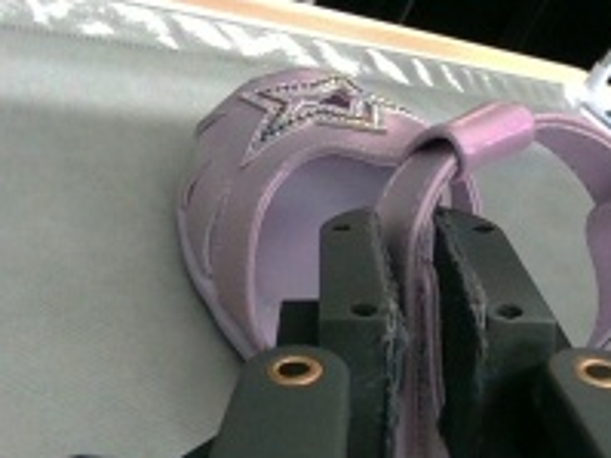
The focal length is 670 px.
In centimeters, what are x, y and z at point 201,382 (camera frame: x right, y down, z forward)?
(-2.3, 3.4, 14.8)

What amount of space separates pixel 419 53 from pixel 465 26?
139.7 centimetres

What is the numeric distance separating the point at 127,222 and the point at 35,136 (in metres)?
0.04

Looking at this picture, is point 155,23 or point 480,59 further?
point 480,59

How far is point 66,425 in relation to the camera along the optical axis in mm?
130

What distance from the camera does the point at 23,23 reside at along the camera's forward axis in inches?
9.32

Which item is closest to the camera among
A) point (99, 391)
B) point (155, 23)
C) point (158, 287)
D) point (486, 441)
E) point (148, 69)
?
point (486, 441)

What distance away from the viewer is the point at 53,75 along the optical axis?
22.1 cm

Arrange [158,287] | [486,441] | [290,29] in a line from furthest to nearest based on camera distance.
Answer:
[290,29], [158,287], [486,441]

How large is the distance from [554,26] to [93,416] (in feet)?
5.12

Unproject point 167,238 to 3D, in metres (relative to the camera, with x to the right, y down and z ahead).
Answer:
(-0.037, 0.002, 0.181)

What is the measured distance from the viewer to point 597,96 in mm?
417

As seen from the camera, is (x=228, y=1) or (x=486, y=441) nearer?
(x=486, y=441)

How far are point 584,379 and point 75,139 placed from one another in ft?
0.55

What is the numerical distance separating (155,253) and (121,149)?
0.04 m

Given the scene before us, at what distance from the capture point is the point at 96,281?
0.16 metres

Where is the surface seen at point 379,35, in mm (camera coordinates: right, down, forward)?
(40, -105, 358)

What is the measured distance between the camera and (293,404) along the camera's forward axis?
0.07 metres

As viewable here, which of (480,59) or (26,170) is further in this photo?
(480,59)

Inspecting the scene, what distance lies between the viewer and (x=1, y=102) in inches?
7.87

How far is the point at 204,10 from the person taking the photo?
0.29 m

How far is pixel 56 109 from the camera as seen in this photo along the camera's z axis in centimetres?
20.7

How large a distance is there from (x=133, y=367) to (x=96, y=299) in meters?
0.02
